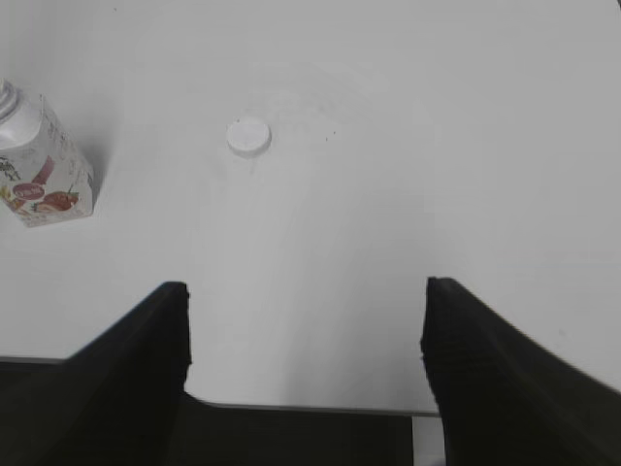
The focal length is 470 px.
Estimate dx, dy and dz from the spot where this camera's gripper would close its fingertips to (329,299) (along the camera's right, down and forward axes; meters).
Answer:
(0.014, 0.038, 0.240)

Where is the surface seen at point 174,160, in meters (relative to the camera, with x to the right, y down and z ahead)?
(-0.125, -0.049, 0.431)

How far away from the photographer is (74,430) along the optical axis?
0.064 m

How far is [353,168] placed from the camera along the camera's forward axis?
1.388 feet

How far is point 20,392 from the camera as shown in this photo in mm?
73

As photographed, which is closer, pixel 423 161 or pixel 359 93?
pixel 423 161

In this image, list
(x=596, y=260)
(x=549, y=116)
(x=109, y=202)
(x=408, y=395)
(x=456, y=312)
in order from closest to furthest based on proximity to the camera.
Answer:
1. (x=456, y=312)
2. (x=408, y=395)
3. (x=596, y=260)
4. (x=109, y=202)
5. (x=549, y=116)

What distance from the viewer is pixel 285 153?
1.420ft

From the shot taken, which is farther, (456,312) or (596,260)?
(596,260)

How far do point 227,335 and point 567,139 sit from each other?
13.50 inches

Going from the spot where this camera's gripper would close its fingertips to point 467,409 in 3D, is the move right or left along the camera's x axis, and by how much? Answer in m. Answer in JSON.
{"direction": "right", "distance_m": 0.032}

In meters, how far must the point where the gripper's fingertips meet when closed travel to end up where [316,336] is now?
0.234

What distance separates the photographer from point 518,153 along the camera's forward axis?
42.8 cm

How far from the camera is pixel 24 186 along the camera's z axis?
1.157 ft

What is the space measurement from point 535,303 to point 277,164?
0.237 metres

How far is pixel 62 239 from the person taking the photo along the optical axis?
392 mm

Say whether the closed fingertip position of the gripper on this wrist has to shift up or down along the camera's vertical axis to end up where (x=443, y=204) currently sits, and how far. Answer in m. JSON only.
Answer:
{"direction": "up", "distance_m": 0.035}

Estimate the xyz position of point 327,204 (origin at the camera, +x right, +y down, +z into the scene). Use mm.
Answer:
(12, -9, 404)

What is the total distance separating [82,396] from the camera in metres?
0.072

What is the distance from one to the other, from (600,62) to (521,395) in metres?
0.519

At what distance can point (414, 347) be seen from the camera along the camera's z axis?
342 mm

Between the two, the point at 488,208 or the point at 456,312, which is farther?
the point at 488,208

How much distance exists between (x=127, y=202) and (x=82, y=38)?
8.96 inches

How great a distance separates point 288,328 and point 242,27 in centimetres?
34.0

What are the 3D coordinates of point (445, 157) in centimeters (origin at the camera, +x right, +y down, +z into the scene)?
(11.9, -5.2, 42.7)

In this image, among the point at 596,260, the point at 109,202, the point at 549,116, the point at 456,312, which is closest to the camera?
the point at 456,312

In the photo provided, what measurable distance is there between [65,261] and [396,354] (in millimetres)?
267
